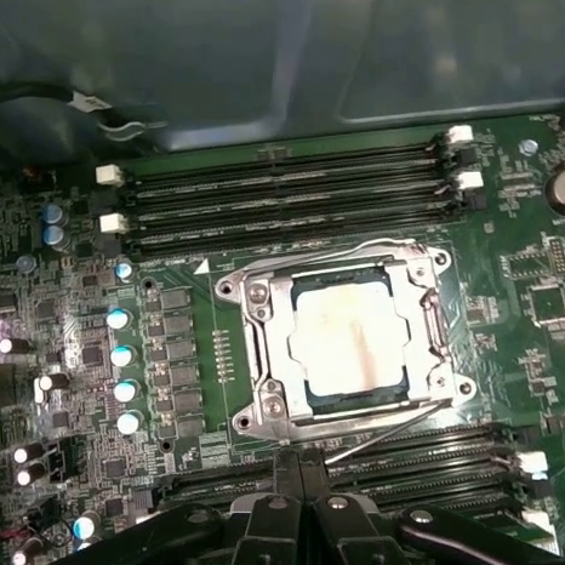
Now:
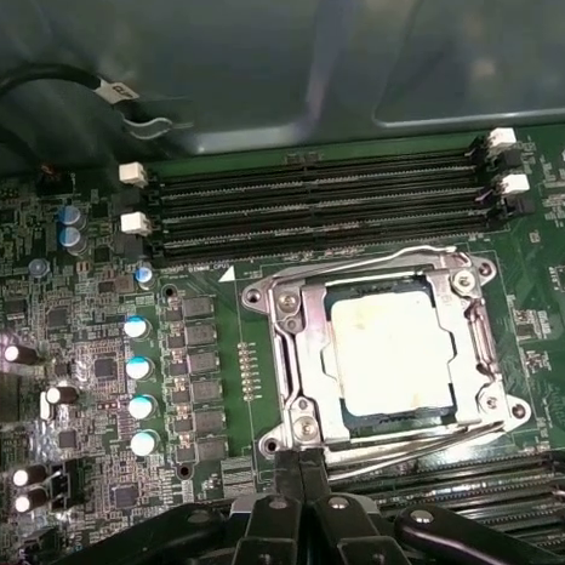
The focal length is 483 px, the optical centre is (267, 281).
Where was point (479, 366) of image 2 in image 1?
[431, 349]
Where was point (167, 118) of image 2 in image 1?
[141, 121]
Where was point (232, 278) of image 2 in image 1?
[206, 270]
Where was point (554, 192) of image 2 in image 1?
[510, 183]
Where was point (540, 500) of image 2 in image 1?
[480, 465]
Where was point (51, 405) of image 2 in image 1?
[44, 391]
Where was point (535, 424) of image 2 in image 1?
[479, 400]
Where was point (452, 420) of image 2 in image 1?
[405, 397]
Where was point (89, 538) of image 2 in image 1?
[84, 505]
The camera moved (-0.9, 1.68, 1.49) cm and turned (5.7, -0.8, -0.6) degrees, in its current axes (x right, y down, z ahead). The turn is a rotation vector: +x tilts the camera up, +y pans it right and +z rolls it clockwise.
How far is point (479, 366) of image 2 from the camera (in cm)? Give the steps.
In image 1: (431, 349)
Lens distortion: small
Without the rotation = (431, 349) rotated by (-5.7, 0.8, 0.6) degrees = (441, 401)
Parallax in x = 441 − 479 = -38 px
Pixels from centre = 441 − 267 = 174 px
Depth = (focal length × move right − pixels from centre × move ahead) ÷ parallax = (483 × (-0.9) − 174 × 1.49) ÷ (-38) = (-434.7 − 259.26) ÷ (-38) = -693.96 ÷ (-38) = 18.3 cm
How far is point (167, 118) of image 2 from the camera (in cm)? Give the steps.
In image 1: (141, 121)
Lens distortion: small
Without the rotation = (141, 121) rotated by (-5.7, 0.8, 0.6) degrees = (153, 172)
Parallax in y = 172 − 118 = 54 px
Pixels from centre = 172 − 281 = -109 px
Depth = (focal length × move down − pixels from centre × move ahead) ÷ parallax = (483 × 1.68 − (-109) × 1.49) ÷ 54 = (811.44 − (-162.41)) ÷ 54 = 973.85 ÷ 54 = 18.0 cm
